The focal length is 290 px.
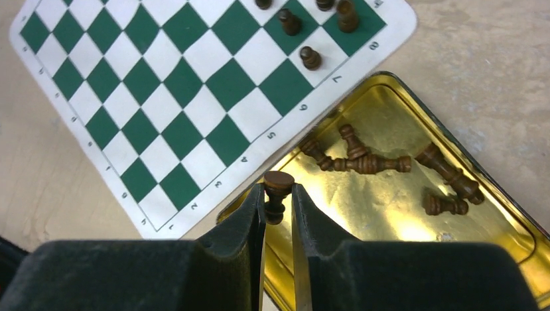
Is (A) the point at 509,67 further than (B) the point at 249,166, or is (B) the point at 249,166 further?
(B) the point at 249,166

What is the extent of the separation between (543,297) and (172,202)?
317 millimetres

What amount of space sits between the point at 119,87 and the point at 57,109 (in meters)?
0.099

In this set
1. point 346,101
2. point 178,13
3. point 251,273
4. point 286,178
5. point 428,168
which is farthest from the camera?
point 178,13

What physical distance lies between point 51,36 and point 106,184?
18.4 centimetres

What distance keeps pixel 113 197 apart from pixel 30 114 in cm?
15.9

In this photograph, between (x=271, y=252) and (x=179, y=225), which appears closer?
(x=271, y=252)

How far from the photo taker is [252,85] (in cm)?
26.2

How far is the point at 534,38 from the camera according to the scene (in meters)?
0.195

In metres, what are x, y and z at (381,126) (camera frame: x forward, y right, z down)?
(0.227, 0.085, -0.023)

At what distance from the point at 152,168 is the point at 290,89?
6.61 inches

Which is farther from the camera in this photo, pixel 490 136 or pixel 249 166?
pixel 249 166

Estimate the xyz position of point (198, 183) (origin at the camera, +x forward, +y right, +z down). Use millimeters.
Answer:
(288, -76, 28)

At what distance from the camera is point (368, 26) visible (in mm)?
228

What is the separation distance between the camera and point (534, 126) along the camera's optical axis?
19.8 centimetres

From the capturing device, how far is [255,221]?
9.6 centimetres

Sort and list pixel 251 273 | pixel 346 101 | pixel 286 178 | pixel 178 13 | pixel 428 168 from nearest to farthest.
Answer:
pixel 251 273, pixel 286 178, pixel 346 101, pixel 428 168, pixel 178 13

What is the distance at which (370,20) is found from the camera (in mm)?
227

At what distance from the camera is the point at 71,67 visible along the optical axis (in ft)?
1.090

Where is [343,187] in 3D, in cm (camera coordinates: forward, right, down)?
(24.1, 5.8, 2.7)

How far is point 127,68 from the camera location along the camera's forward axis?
1.006ft

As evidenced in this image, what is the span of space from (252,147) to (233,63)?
7.9 centimetres

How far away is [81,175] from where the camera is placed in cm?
34.1
